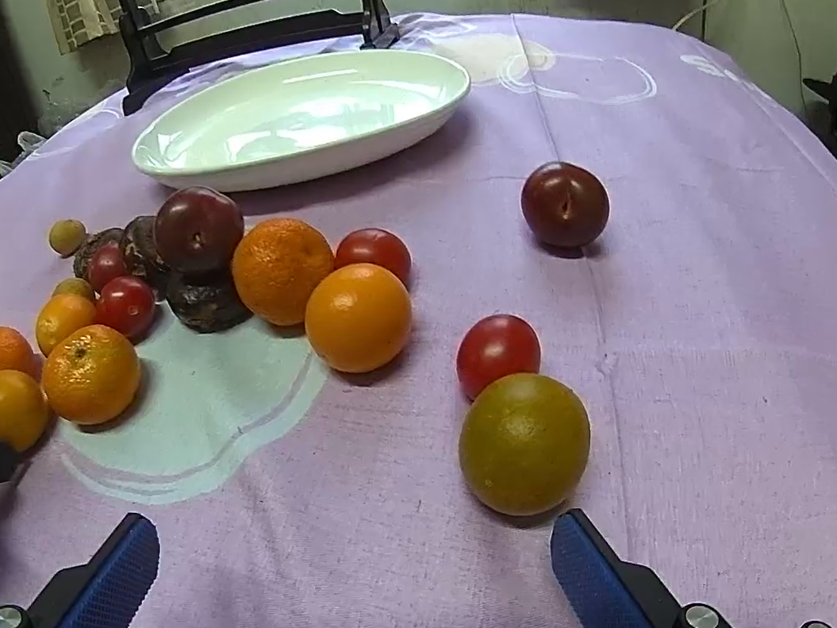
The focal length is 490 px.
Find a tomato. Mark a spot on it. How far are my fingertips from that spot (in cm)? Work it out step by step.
Where the fingertips would meet: at (361, 513), depth ≈ 12.9 cm
Tomato: at (502, 344), depth ≈ 14.8 cm
Ahead = object depth - fingertip depth = 14.8 - 12.9 = 1.9 cm
Right of the fingertips ≈ 4.4 cm
Down from the fingertips ≈ -4.7 cm
Total distance = sqrt(ahead^2 + right^2 + down^2) = sqrt(1.9^2 + 4.4^2 + (-4.7)^2) = 6.7 cm
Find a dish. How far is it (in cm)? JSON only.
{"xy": [290, 121], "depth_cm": 35.6}
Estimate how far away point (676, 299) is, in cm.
17.3
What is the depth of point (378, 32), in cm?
46.4
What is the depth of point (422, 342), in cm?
18.4
